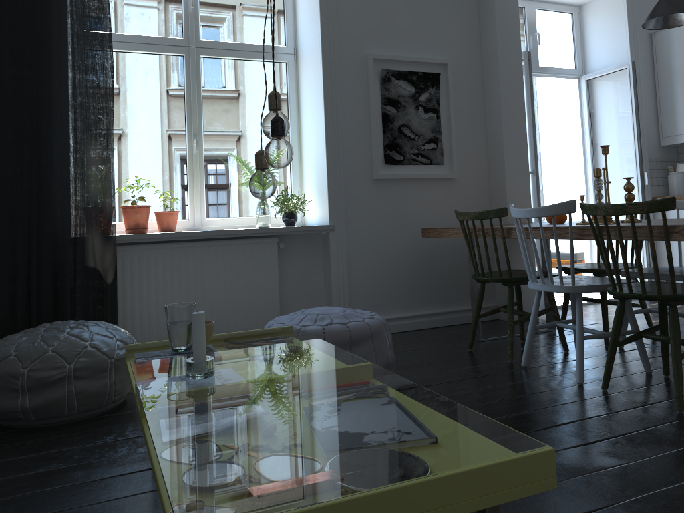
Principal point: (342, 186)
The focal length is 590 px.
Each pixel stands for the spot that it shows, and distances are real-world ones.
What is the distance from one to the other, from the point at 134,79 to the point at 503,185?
2.73 m

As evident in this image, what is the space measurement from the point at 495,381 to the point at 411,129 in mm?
2017

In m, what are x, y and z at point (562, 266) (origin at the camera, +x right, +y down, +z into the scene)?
(1.40, 0.51, 3.74)

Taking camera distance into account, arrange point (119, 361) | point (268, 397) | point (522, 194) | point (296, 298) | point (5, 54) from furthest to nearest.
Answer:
point (268, 397)
point (522, 194)
point (296, 298)
point (5, 54)
point (119, 361)

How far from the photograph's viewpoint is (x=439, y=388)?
8.91 ft

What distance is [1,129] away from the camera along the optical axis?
3.12 metres

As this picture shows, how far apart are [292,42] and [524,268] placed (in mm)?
2423

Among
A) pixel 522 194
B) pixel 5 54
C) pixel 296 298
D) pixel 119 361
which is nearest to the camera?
pixel 119 361

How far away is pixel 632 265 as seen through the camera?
11.7 feet

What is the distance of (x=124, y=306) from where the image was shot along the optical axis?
3.45m

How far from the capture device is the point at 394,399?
25.4 feet

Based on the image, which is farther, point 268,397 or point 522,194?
point 268,397

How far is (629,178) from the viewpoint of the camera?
3.17 metres

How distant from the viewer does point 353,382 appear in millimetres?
7677

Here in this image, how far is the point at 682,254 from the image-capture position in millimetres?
4926

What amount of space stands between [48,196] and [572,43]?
710 inches

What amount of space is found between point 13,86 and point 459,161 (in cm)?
296

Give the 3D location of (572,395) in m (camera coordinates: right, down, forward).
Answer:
(0.99, 0.90, 2.53)

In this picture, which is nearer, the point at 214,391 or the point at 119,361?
the point at 119,361

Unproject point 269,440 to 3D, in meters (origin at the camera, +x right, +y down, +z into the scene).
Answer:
(-1.07, 3.75, 8.68)

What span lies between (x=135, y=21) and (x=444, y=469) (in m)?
7.19

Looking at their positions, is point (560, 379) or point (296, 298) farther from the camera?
point (296, 298)

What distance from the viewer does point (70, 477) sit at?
6.26 ft
